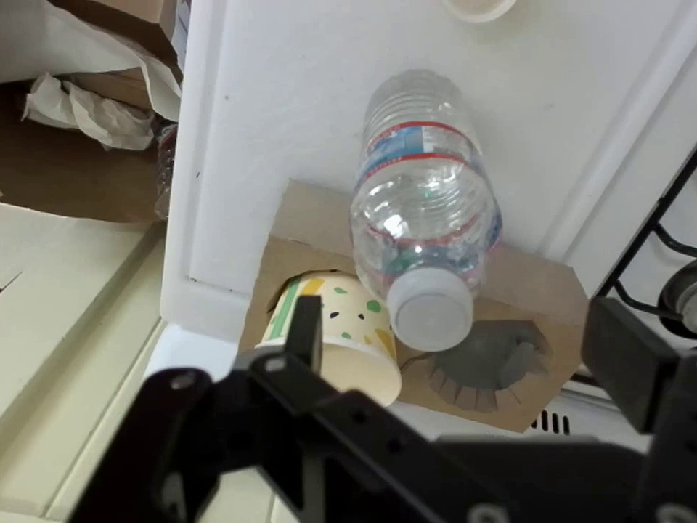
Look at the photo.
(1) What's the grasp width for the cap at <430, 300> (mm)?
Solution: 27 millimeters.
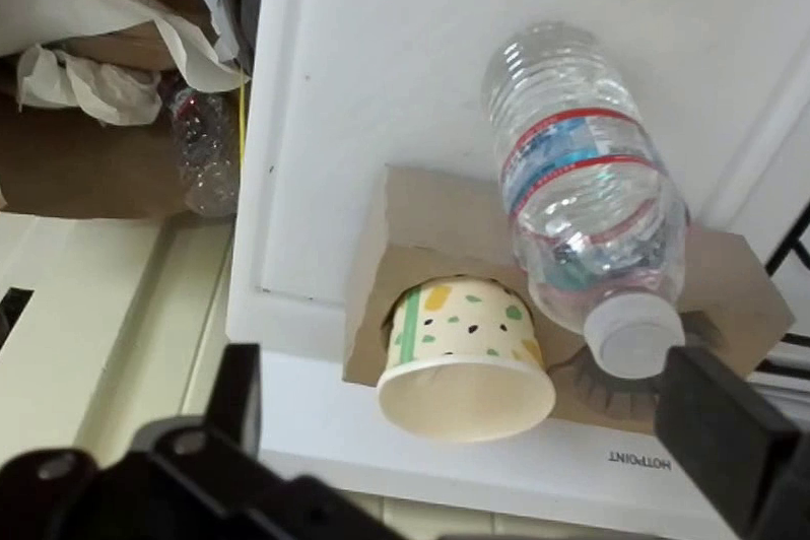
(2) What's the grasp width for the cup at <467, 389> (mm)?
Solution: 73 millimeters.
